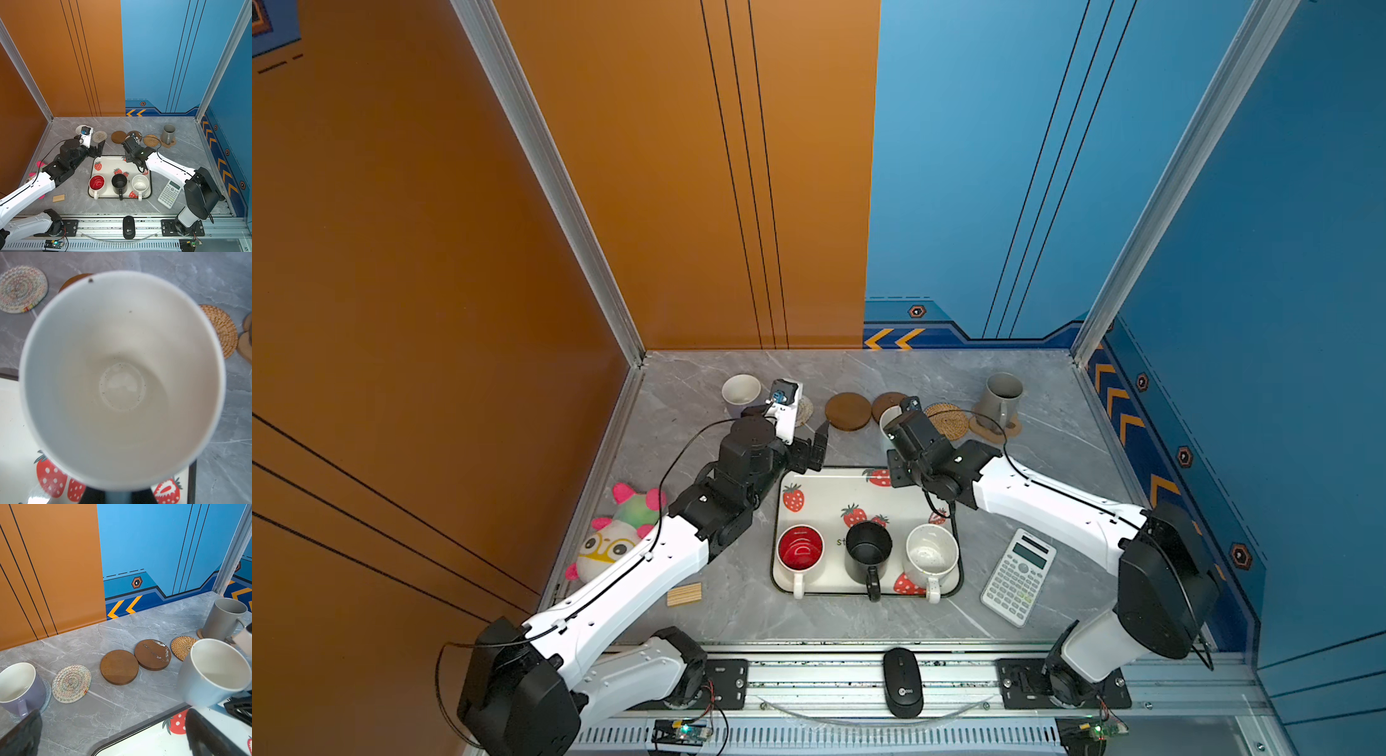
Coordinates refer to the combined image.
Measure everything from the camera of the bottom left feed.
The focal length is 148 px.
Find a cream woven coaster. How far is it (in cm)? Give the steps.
Pixel: (71, 683)
Edge pixels: (71, 664), (71, 703)
Span in pixels = 703 − 664 = 39 px
True span ≈ 10.3 cm
Depth = focal length × true span ÷ span in pixels = 148 × 10.3 ÷ 39 = 39.1 cm
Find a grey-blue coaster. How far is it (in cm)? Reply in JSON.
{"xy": [48, 693], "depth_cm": 38.3}
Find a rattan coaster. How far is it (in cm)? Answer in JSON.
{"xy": [182, 646], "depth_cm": 47.2}
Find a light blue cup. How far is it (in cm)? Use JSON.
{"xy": [212, 672], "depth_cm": 27.2}
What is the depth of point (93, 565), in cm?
47.5
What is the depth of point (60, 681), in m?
0.401
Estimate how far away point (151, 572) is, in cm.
57.1
